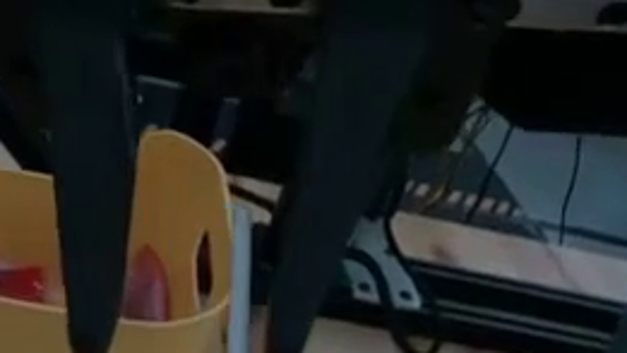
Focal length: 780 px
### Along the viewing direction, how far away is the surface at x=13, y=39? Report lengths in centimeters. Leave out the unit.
14

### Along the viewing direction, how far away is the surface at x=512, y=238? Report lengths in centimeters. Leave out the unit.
75

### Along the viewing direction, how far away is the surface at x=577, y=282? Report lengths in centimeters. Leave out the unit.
72

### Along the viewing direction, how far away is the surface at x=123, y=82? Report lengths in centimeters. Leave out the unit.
13

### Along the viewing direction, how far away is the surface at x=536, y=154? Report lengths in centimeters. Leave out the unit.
359

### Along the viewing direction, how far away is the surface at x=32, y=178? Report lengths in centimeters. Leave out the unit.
44

